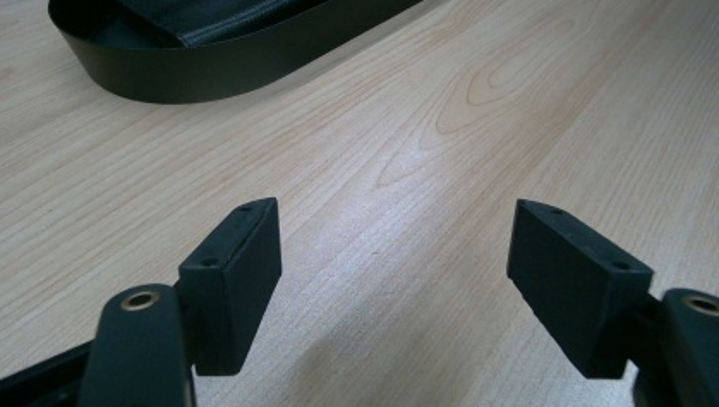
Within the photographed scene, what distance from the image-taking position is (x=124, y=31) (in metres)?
0.24

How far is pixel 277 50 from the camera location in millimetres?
199

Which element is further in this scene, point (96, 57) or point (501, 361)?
point (96, 57)

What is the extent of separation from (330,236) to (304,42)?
123 millimetres

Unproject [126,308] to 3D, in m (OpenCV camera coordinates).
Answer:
(-0.039, 0.018, 0.062)

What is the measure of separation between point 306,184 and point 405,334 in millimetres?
76

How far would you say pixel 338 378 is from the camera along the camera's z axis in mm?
114

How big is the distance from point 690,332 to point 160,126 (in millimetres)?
208

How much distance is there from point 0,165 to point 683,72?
362mm

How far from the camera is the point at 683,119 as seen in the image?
190 millimetres

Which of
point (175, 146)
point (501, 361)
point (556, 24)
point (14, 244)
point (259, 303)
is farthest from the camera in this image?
point (556, 24)

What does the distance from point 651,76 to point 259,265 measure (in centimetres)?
24.6

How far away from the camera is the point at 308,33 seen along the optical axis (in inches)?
8.17

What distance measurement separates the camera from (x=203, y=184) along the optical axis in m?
0.16

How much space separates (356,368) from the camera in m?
0.12

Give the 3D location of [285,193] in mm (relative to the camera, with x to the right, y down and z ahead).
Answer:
(-32, -4, 160)

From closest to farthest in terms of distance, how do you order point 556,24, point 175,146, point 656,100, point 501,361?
point 501,361
point 175,146
point 656,100
point 556,24

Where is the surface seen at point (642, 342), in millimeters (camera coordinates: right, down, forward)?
(49, 24, 63)

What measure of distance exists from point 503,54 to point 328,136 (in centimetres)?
12.8

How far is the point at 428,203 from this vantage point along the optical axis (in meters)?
0.16

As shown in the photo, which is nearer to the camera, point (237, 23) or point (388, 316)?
point (388, 316)

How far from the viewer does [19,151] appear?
0.18 m
